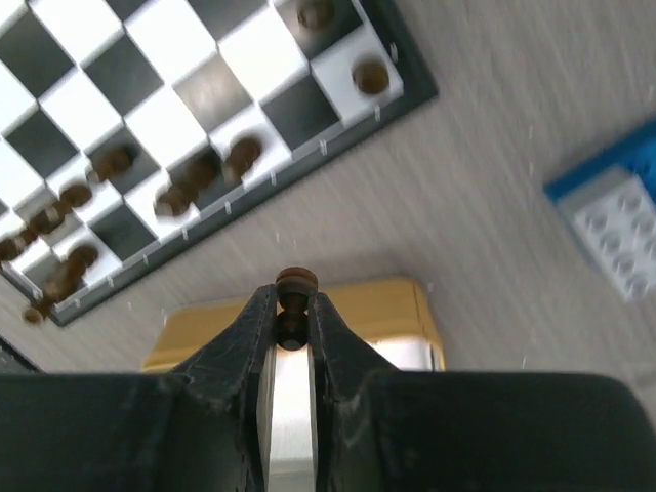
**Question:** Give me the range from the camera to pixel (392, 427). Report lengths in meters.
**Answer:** 0.035 meters

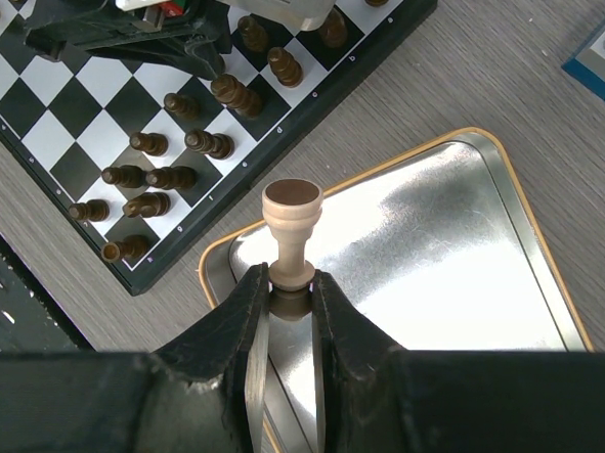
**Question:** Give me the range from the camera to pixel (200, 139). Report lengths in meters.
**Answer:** 0.247 meters

